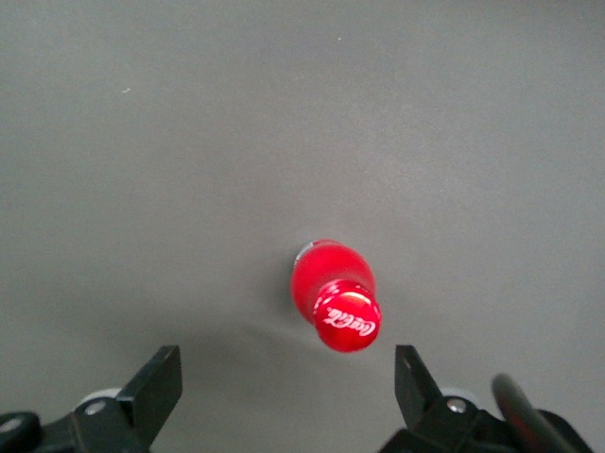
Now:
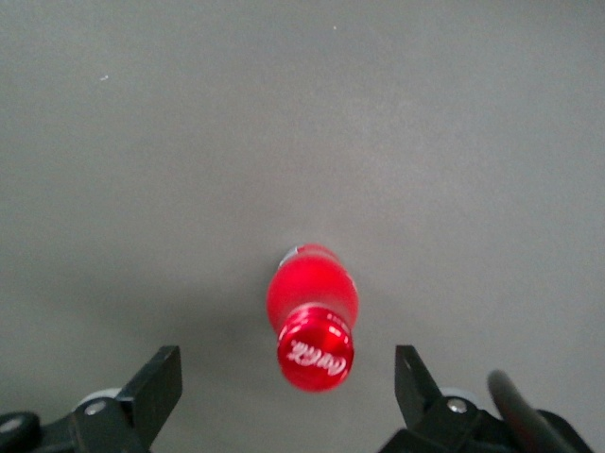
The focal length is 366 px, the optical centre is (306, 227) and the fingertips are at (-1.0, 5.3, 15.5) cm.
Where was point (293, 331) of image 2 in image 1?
[326, 301]
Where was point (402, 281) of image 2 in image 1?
[410, 272]
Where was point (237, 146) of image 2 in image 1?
[252, 150]
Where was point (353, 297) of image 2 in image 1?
[371, 278]
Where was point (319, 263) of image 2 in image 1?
[340, 249]
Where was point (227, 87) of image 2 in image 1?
[241, 95]
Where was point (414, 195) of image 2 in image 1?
[418, 191]
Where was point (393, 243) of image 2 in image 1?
[400, 236]
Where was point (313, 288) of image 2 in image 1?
[338, 267]
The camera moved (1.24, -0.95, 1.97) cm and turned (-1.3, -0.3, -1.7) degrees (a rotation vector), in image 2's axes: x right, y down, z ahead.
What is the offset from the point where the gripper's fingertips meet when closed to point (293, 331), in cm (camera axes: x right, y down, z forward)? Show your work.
Same point in image 1: (326, 301)
Lens distortion: small
With the camera's turn undone = (326, 301) rotated by (1.3, 0.3, 1.7) degrees = (326, 293)
Shift in y = 293 - 331 = -38 px
Pixels from centre = 293 - 227 = 66 px
Depth = (focal length · move down - pixels from centre · move ahead) / shift = (366 · (-0.95) - 66 · 1.97) / (-38) = (-347.7 - 130.02) / (-38) = -477.72 / (-38) = 12.6 cm
Right of the camera = (x - centre x) · depth / focal length = (293 - 306) · 12.6 / 366 = -0.4 cm
Down from the camera = (y - centre y) · depth / focal length = (331 - 227) · 12.6 / 366 = 3.6 cm
From the fingertips = (right, down, depth) - fingertips = (-0.4, 3.6, 12.6) - (-1.0, 5.3, 15.5) = (0.6, -1.7, -2.9) cm
Would closing now pinch that exact spot? no
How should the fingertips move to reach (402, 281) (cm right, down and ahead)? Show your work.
Same point in image 1: (410, 272)
Lens distortion: small
With the camera's turn undone = (410, 272) rotated by (1.3, 0.3, 1.7) degrees = (411, 267)
Shift in y = 267 - 281 = -14 px
Pixels from centre = 267 - 227 = 40 px
Depth = (focal length · move down - pixels from centre · move ahead) / shift = (366 · (-0.95) - 40 · 1.97) / (-14) = (-347.7 - 78.8) / (-14) = -426.5 / (-14) = 30.5 cm
Right of the camera = (x - centre x) · depth / focal length = (402 - 306) · 30.5 / 366 = 8.0 cm
Down from the camera = (y - centre y) · depth / focal length = (281 - 227) · 30.5 / 366 = 4.5 cm
From the fingertips = (right, down, depth) - fingertips = (8.0, 4.5, 30.5) - (-1.0, 5.3, 15.5) = (9.0, -0.8, 15.0) cm
Would closing now pinch that exact spot? no
